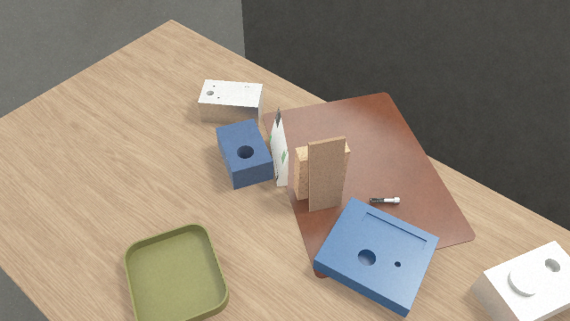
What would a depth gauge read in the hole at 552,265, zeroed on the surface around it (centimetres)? 1.7
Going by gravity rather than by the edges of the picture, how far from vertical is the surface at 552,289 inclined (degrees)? 90
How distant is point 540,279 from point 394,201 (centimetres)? 25.5
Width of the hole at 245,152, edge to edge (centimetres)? 3.3
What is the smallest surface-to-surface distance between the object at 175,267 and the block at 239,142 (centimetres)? 10.2
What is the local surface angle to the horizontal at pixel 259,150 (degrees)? 0
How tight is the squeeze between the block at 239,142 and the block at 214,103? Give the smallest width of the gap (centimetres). 2.9
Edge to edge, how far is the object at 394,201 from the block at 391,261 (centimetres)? 2.3
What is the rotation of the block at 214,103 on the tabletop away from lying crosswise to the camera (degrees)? 6
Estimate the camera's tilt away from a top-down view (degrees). 40
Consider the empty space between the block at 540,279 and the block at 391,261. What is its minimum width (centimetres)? 7.4
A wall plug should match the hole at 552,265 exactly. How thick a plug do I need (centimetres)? 2.3
